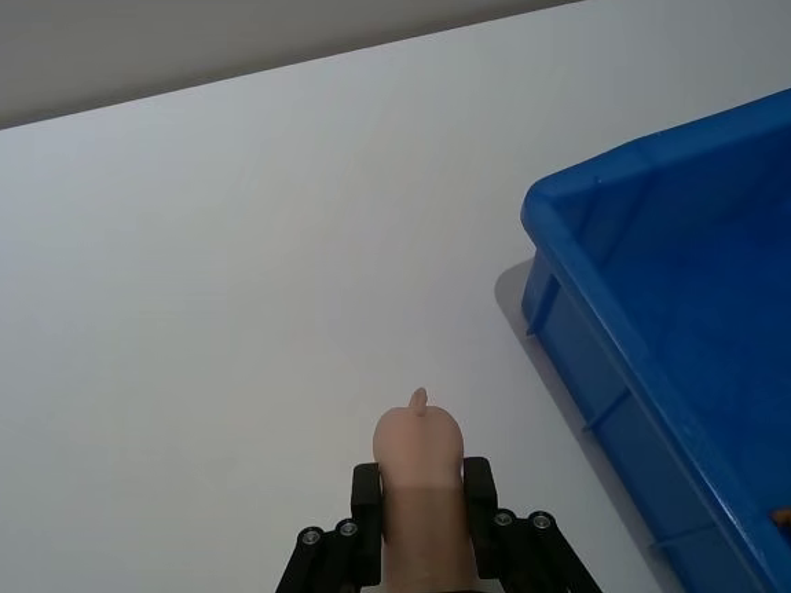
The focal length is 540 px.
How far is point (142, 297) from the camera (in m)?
0.23
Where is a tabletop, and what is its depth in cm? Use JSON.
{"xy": [238, 252], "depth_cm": 24.3}
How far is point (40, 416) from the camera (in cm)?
20.4
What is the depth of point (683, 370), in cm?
21.5
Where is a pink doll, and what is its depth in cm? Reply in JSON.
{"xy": [418, 486], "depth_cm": 16.4}
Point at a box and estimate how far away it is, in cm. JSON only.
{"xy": [678, 223], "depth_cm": 22.7}
